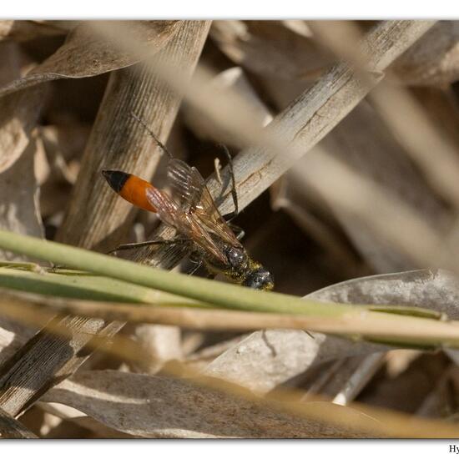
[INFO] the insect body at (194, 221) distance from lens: 10 centimeters
